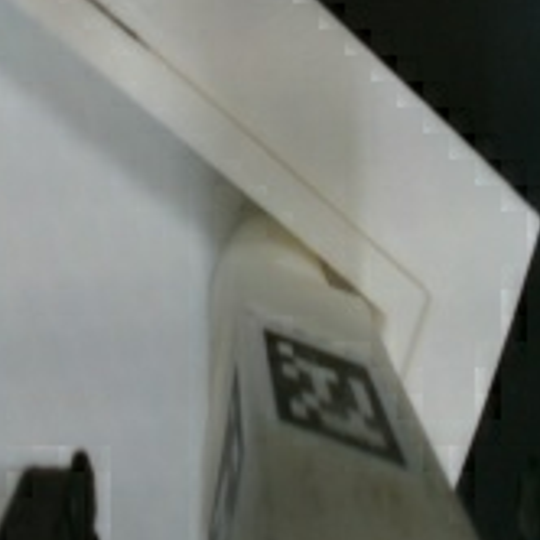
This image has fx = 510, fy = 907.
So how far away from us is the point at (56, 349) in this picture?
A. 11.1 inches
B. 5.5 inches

B

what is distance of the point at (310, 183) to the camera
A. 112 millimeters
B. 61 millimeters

A

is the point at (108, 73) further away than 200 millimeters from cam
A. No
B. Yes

A

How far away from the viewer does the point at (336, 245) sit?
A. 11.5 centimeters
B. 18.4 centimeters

A

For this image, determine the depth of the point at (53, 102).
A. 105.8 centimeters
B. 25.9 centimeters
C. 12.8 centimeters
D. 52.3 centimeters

C

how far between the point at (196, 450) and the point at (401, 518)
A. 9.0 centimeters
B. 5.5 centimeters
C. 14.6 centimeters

A

